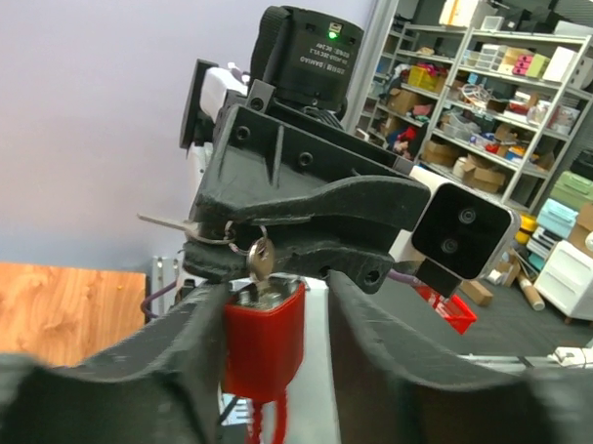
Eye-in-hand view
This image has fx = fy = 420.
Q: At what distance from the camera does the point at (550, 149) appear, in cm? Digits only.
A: 399.5
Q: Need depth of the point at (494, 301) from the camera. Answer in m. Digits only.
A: 3.042
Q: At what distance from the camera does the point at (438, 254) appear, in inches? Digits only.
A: 8.9
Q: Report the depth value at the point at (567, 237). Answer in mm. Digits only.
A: 3239
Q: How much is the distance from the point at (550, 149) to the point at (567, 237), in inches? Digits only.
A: 44.9
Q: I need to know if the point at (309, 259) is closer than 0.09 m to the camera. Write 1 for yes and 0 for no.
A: 0
